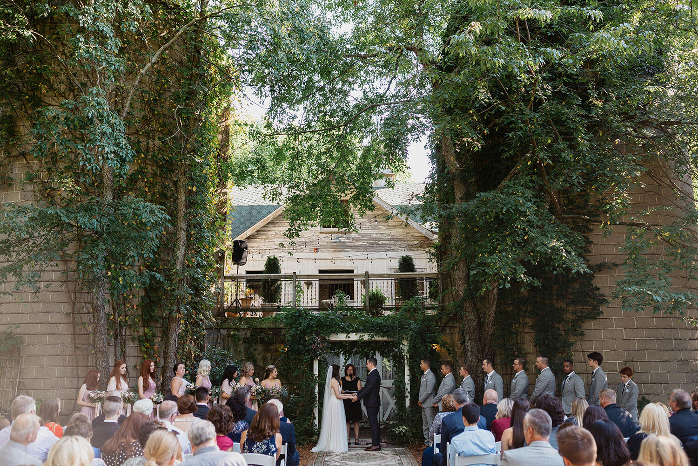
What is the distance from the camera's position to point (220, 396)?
398 inches

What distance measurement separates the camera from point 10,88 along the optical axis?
10.5 meters

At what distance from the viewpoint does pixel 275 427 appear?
17.2 feet

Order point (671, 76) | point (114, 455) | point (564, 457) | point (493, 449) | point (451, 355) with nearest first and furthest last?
point (564, 457) < point (114, 455) < point (493, 449) < point (671, 76) < point (451, 355)

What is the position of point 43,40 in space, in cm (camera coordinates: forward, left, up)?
(1075, 596, 375)

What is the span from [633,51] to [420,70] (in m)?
4.46

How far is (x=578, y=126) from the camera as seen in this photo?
988 centimetres

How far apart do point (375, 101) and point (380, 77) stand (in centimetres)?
66

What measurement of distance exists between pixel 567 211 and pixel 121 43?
940 cm

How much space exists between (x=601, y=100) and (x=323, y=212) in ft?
22.0

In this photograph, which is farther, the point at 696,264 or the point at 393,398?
the point at 393,398

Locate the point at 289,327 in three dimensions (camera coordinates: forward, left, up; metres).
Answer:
(13.31, 1.43, -2.27)

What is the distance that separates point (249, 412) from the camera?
21.0 feet

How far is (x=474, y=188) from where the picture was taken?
1271cm

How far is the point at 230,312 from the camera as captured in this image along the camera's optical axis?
48.3 feet

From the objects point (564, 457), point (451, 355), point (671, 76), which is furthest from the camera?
point (451, 355)

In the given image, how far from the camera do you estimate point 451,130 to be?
1115 centimetres

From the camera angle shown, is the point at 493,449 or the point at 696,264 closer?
the point at 493,449

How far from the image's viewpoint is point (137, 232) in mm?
9578

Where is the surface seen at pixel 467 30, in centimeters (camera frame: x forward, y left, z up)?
(870, -187, 318)

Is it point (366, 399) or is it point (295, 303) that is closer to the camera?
point (366, 399)

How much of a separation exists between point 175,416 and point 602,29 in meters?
9.20

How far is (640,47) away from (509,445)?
24.2ft
